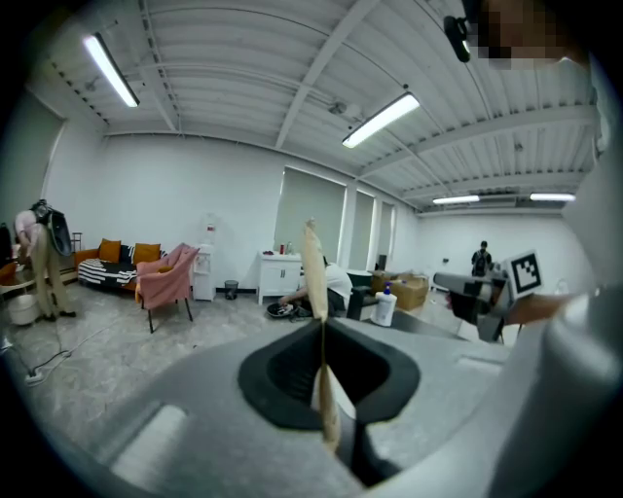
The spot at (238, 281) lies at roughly 8 feet from the camera.
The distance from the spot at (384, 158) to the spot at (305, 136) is 5 feet.
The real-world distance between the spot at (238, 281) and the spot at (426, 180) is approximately 15 feet.
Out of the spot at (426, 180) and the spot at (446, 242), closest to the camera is the spot at (426, 180).
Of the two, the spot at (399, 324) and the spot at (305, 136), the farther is the spot at (305, 136).
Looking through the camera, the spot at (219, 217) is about 7 feet away.
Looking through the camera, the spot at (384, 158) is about 8 feet away.
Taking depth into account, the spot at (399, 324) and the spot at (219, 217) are 9 feet apart.
